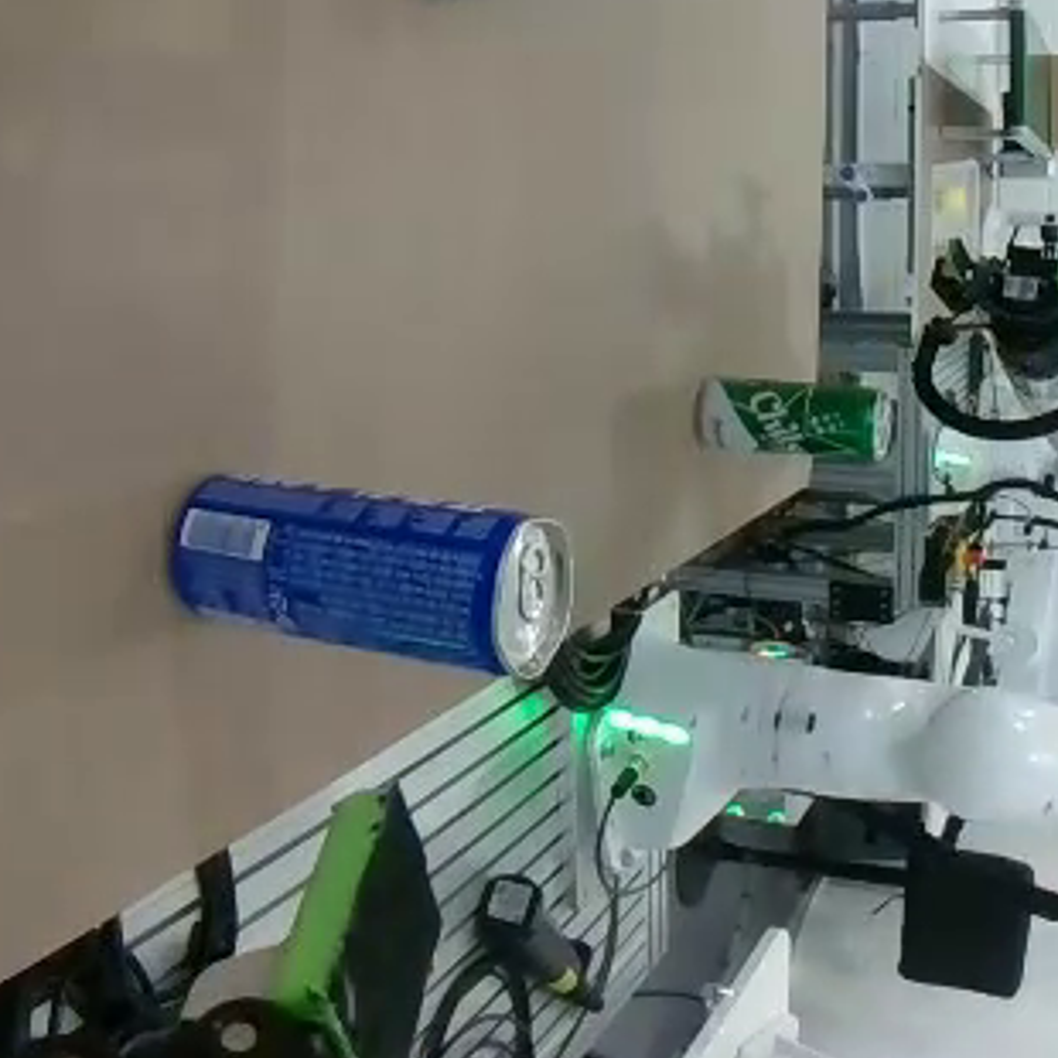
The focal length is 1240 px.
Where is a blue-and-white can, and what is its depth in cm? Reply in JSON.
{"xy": [459, 585], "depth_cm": 35.8}
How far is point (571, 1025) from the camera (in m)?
1.025
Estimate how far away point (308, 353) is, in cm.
46.7
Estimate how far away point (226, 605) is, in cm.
39.4
